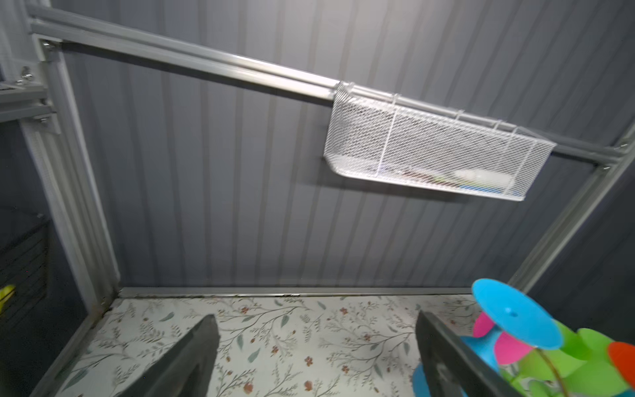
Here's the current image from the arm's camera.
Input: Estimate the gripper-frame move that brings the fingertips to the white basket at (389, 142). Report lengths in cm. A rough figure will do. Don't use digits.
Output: right eleven centimetres, then up one centimetre, then forward twenty-seven centimetres
